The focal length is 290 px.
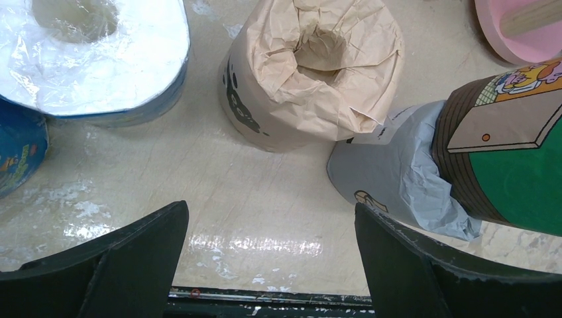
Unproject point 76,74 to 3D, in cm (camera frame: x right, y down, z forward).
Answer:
(-10.6, -4.4, 14.4)

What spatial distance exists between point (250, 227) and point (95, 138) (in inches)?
6.30

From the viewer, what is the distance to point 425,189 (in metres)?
0.205

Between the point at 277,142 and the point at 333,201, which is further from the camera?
the point at 333,201

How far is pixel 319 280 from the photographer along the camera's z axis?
31.8 cm

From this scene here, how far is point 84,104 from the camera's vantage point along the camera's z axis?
0.147 m

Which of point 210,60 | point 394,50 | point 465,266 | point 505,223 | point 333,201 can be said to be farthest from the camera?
point 333,201

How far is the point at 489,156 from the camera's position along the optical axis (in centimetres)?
17.4

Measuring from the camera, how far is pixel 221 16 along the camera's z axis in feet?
0.876

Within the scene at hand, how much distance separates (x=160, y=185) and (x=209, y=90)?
0.322 feet

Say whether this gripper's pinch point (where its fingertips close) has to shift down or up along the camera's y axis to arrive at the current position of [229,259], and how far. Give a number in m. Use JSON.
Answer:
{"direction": "down", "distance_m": 0.074}

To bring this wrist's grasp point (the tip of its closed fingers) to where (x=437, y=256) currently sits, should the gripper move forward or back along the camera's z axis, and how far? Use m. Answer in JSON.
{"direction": "back", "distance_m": 0.070}

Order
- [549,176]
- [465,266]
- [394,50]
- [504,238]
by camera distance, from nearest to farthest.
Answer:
[465,266] < [549,176] < [394,50] < [504,238]

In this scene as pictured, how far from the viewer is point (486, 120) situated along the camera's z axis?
0.177m

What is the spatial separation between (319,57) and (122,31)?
4.83 inches

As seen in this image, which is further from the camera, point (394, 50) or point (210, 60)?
point (210, 60)

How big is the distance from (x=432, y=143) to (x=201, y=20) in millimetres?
226

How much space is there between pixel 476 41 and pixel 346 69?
303 mm

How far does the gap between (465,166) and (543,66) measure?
72 mm

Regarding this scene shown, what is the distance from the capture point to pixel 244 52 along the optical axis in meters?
0.156

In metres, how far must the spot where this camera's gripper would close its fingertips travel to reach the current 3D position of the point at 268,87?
0.063

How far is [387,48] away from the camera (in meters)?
0.180

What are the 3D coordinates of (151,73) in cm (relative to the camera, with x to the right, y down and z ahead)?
(-7.3, -4.8, 15.6)

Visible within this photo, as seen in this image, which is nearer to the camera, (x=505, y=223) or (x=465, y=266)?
(x=465, y=266)

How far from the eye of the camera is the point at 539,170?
0.496 feet

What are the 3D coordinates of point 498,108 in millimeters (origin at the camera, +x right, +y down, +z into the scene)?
(130, -31, 173)

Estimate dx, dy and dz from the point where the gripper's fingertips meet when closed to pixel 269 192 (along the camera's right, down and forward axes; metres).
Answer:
(-0.008, 0.008, 0.145)
